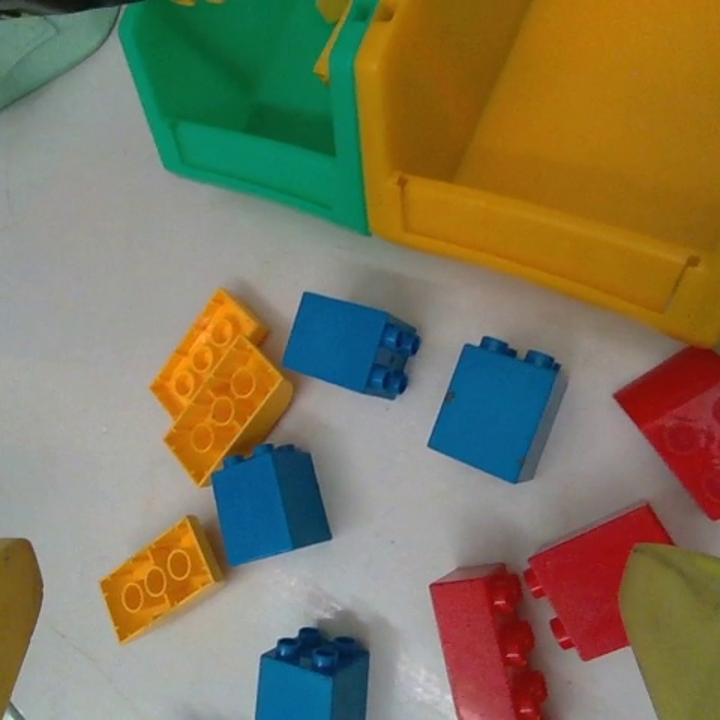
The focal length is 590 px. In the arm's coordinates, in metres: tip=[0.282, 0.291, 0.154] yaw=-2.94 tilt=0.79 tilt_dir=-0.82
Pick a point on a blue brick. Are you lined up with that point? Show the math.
Blue brick: pixel (500, 405)
Spot straight below the gripper: (507, 514)
Error right in the picture ≈ 0.005 m
Error up in the picture ≈ 0.037 m
Picture right, in the arm's axes = (cos(yaw), sin(yaw)) = (cos(-2.94), sin(-2.94)) = (-0.980, -0.200)
Picture up, in the arm's axes = (-sin(yaw), cos(yaw)) = (0.200, -0.980)
Move = error right × picture right + error up × picture up = 0.005 × (-0.980, -0.200) + 0.037 × (0.200, -0.980) = (0.003, -0.037) m
Target = tip + move = (0.282, 0.291) + (0.003, -0.037) = (0.285, 0.254) m
Distance to move = √(0.003² + (-0.037)²) = 0.037 m
Lined up (within 0.02 m)? 0.037 ≥ 0.02, so no
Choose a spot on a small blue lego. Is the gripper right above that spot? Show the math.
Small blue lego: pixel (350, 345)
Spot straight below the gripper: (507, 514)
Error right in the picture ≈ -0.049 m
Error up in the picture ≈ 0.062 m
Picture right, in the arm's axes = (cos(yaw), sin(yaw)) = (cos(-2.94), sin(-2.94)) = (-0.980, -0.200)
Picture up, in the arm's axes = (-sin(yaw), cos(yaw)) = (0.200, -0.980)
Move = error right × picture right + error up × picture up = -0.049 × (-0.980, -0.200) + 0.062 × (0.200, -0.980) = (0.060, -0.051) m
Target = tip + move = (0.282, 0.291) + (0.060, -0.051) = (0.342, 0.240) m
Distance to move = √(0.060² + (-0.051)²) = 0.079 m
Lined up (within 0.02 m)? 0.079 ≥ 0.02, so no
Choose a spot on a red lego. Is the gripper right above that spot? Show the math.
Red lego: pixel (713, 431)
Spot straight below the gripper: (507, 514)
Error right in the picture ≈ 0.065 m
Error up in the picture ≈ 0.028 m
Picture right, in the arm's axes = (cos(yaw), sin(yaw)) = (cos(-2.94), sin(-2.94)) = (-0.980, -0.200)
Picture up, in the arm's axes = (-sin(yaw), cos(yaw)) = (0.200, -0.980)
Move = error right × picture right + error up × picture up = 0.065 × (-0.980, -0.200) + 0.028 × (0.200, -0.980) = (-0.058, -0.040) m
Target = tip + move = (0.282, 0.291) + (-0.058, -0.040) = (0.224, 0.251) m
Distance to move = √((-0.058)² + (-0.040)²) = 0.070 m
Lined up (within 0.02 m)? 0.070 ≥ 0.02, so no
